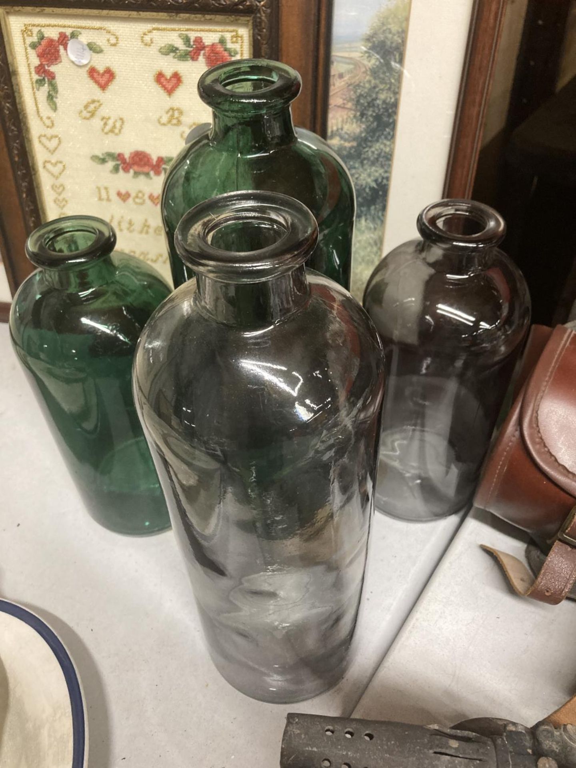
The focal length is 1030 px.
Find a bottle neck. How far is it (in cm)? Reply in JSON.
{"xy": [253, 299], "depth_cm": 44.7}
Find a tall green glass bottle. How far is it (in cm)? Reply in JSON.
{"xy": [91, 363], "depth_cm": 60.5}
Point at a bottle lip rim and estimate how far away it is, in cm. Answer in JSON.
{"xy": [247, 212], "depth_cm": 46.3}
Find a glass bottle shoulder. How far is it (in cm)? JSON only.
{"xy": [262, 362], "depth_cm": 45.5}
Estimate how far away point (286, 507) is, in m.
0.493
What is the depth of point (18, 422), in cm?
78.9
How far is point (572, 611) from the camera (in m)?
0.625
